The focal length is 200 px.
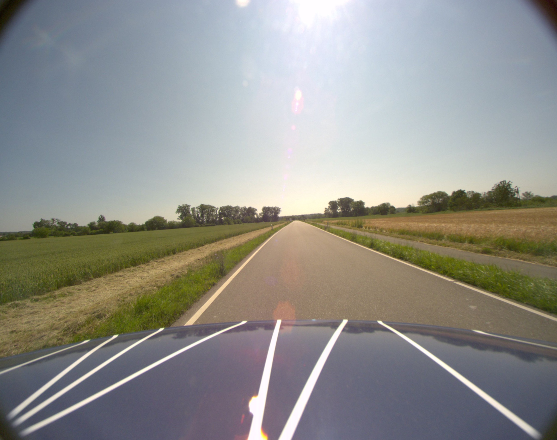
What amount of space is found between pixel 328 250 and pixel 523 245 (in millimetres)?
7657

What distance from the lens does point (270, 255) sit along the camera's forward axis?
9.30m

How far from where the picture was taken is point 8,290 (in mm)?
6766

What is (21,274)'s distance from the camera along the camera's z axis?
32.0 feet

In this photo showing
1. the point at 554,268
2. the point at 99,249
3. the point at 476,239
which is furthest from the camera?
the point at 99,249

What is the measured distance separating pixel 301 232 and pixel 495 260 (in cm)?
1642

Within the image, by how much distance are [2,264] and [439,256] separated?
1040 inches

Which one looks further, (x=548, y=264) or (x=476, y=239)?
(x=476, y=239)

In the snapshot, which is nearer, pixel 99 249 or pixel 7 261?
pixel 7 261

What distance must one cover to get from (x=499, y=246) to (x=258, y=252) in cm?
1077

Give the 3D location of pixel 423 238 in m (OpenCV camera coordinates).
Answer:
(9.65, 1.07, 13.07)

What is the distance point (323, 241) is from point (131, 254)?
41.2ft

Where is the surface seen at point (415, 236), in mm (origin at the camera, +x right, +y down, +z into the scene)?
(9693, 1033, 13954)

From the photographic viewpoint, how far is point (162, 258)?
45.8 feet

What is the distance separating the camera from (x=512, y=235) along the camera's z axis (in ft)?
33.1

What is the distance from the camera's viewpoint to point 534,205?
70090 millimetres

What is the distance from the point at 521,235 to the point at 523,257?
3.67 meters

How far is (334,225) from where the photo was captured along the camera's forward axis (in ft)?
124

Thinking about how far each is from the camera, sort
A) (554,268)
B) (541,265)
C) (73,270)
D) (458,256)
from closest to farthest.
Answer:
1. (554,268)
2. (541,265)
3. (458,256)
4. (73,270)

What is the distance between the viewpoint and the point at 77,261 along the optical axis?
12.3 meters

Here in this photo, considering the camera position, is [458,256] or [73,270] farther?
[73,270]

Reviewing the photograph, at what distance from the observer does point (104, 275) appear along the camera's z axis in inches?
379

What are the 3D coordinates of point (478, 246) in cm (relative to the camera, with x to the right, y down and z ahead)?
(969, 116, 950)
